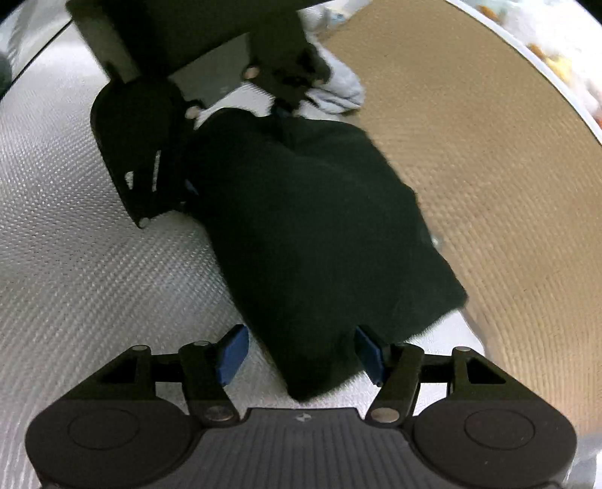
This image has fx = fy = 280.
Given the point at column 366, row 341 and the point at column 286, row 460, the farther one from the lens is the point at column 366, row 341.
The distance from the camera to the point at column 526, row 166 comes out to 31 centimetres.
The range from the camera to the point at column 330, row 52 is 48 centimetres.
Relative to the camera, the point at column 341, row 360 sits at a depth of 17 centimetres.
